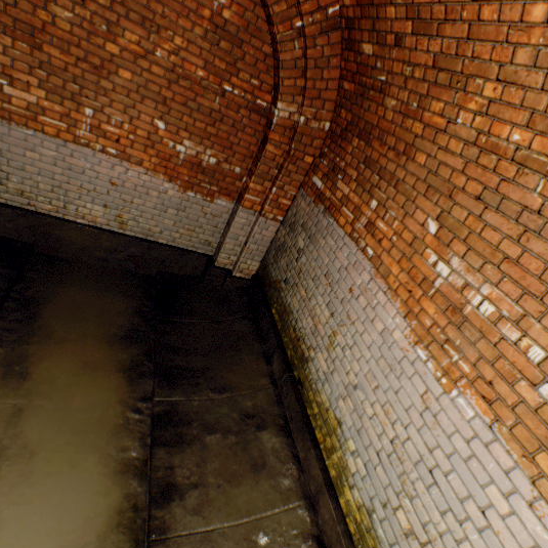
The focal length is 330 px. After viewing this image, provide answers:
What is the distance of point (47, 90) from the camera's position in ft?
12.1

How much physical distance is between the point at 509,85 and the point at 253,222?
11.5 ft

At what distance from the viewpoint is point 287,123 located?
13.8ft

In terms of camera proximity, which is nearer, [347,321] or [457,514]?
[457,514]

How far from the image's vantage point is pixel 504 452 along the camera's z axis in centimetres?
183

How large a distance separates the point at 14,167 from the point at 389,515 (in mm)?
5333

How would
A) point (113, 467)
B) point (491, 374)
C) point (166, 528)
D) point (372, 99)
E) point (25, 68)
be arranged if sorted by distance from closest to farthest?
point (491, 374)
point (166, 528)
point (113, 467)
point (372, 99)
point (25, 68)

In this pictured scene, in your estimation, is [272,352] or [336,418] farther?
[272,352]

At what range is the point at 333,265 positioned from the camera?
3.65m

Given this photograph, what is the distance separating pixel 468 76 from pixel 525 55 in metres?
0.42

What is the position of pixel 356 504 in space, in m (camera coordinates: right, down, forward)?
(0.69, 1.92, 2.67)

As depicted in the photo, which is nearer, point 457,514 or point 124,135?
point 457,514

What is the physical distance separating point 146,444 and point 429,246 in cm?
319

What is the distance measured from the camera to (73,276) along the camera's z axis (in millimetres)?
4570

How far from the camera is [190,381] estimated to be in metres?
3.84

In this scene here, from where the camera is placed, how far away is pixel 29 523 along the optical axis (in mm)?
2404

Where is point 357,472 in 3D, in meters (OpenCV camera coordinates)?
(0.71, 1.69, 2.73)

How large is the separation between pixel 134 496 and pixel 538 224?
11.9ft

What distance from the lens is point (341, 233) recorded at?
364 cm

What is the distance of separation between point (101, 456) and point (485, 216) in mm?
3679

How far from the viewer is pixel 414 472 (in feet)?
7.52

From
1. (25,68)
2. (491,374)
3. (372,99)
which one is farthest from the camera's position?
(25,68)

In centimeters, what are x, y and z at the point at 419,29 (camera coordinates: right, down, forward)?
(108, -181, 248)
